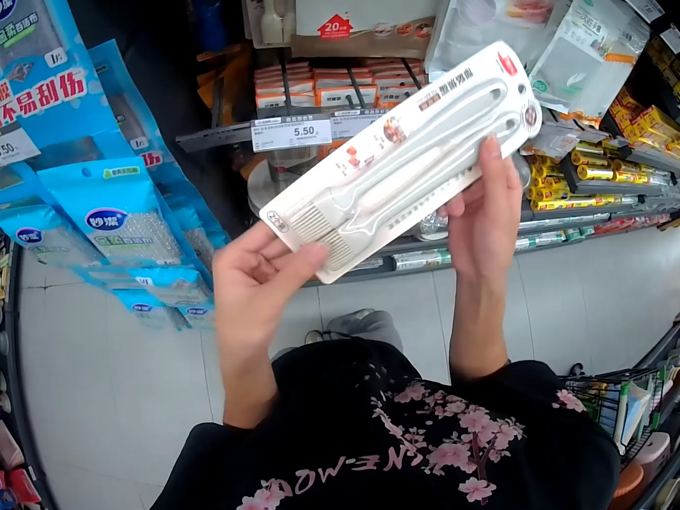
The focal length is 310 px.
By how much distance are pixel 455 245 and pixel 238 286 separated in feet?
0.630

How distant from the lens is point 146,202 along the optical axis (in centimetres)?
19.6

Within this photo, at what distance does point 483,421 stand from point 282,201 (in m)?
0.244

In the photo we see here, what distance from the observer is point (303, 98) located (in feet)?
1.388

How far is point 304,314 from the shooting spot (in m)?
1.387

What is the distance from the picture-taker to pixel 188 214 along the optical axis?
12.05 inches

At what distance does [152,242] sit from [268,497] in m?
0.236

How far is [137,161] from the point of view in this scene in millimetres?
165

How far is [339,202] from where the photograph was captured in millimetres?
208

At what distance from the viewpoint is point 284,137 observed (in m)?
0.360

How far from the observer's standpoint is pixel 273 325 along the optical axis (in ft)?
0.721

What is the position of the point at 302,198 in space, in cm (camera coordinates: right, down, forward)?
(-2.7, -4.1, 21.6)

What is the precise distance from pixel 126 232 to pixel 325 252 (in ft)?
0.581

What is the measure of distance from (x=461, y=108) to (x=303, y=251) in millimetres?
159

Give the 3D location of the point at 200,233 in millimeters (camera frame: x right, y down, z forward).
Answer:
(-167, -25, 337)

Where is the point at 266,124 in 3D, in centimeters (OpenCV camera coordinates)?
(-9.1, -16.4, 34.8)

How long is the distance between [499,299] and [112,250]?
0.393m

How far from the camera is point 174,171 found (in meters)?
0.229
